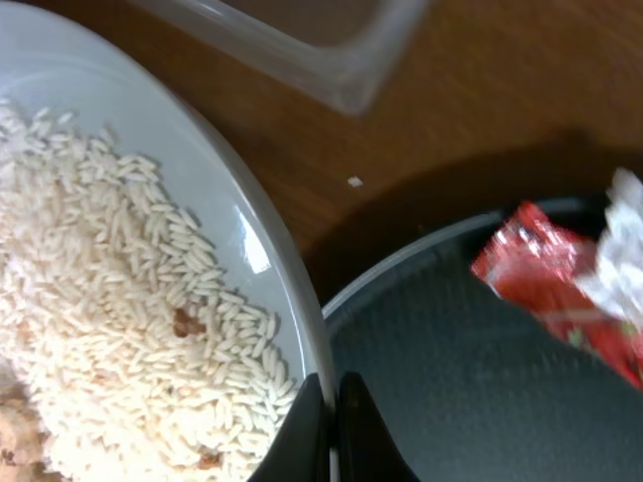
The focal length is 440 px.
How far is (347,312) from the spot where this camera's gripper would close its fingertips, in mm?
128

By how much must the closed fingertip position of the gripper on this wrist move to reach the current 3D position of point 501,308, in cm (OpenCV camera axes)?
(8.7, 0.0, 11.8)

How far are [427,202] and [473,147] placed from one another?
0.036 meters

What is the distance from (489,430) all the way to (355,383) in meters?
0.166

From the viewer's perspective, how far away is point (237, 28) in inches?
9.25

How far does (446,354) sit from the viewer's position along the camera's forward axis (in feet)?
0.714

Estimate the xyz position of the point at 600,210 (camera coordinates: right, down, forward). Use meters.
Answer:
(0.127, -0.014, 0.191)

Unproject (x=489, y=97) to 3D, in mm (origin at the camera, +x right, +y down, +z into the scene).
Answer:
(86, -73, 217)

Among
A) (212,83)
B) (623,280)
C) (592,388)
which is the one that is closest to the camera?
(623,280)

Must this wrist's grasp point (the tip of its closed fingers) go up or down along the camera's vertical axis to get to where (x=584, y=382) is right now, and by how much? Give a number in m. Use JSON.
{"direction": "down", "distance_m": 0.036}

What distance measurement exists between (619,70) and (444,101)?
0.284ft

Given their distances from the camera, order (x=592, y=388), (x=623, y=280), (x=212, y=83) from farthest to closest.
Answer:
(x=212, y=83)
(x=592, y=388)
(x=623, y=280)

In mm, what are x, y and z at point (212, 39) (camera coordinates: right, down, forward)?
(-59, -109, 237)

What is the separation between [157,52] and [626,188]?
0.243m

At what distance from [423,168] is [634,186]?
0.093 meters

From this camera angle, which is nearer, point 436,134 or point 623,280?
point 623,280

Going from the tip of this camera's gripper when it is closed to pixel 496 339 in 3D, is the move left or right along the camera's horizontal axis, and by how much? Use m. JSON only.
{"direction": "right", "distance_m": 0.085}

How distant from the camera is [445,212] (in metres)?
0.221

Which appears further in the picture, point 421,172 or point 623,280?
point 421,172

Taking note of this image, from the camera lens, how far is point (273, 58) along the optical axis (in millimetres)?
233

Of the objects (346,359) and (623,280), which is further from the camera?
(346,359)

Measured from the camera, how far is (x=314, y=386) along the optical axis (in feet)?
0.276

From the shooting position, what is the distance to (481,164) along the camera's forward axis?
0.715 ft

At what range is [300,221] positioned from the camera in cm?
23.3

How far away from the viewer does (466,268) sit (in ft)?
0.706

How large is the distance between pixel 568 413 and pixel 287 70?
227 millimetres

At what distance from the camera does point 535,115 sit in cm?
21.4
